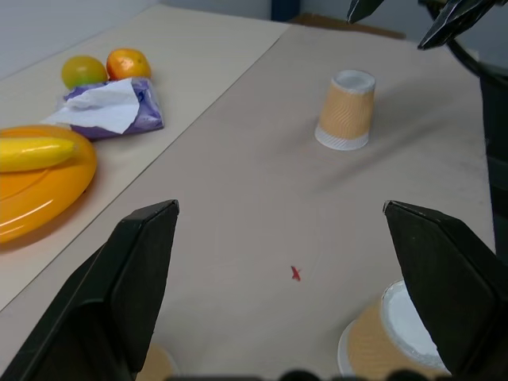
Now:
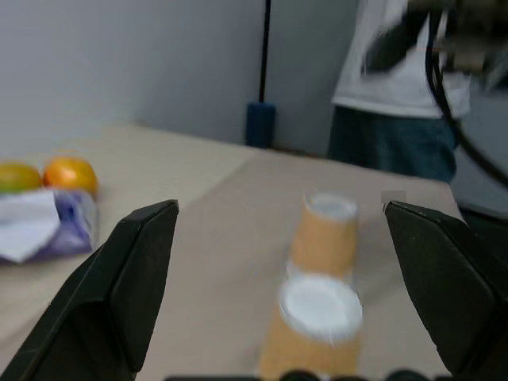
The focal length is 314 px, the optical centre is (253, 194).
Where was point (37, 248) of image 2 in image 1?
[129, 124]
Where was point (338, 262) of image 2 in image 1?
[356, 126]
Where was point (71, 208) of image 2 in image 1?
[141, 92]
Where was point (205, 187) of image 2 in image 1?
[241, 67]
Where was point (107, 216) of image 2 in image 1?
[165, 97]
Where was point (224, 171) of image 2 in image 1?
[256, 50]
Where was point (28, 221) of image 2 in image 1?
[115, 105]
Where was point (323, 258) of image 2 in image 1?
[344, 123]
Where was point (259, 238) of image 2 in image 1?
[292, 111]
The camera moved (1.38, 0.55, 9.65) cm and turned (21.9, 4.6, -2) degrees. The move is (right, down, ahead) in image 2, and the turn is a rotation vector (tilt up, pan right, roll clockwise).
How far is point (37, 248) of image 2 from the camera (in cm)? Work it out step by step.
Match in image 1: (129, 124)
Lens distortion: small
With the camera's turn undone = (129, 124) rotated by (-21.9, -4.6, 2) degrees = (101, 240)
Parallax in x = 101 - 37 = 64 px
Pixels from centre = 101 - 253 = -152 px
Depth = (focal length · move right - pixels from centre · move ahead) / parallax = (314 · 1.38 - (-152) · 9.65) / 64 = (433.32 - (-1466.8)) / 64 = 1900.12 / 64 = 29.7 cm
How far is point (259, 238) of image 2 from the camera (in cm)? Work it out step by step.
Match in image 1: (292, 111)
Lens distortion: small
With the camera's turn undone = (292, 111) rotated by (-21.9, -4.6, 2) degrees = (266, 234)
Parallax in x = 266 - 259 = 7 px, too small to triangulate
Depth by eye ≈ 39.6 cm
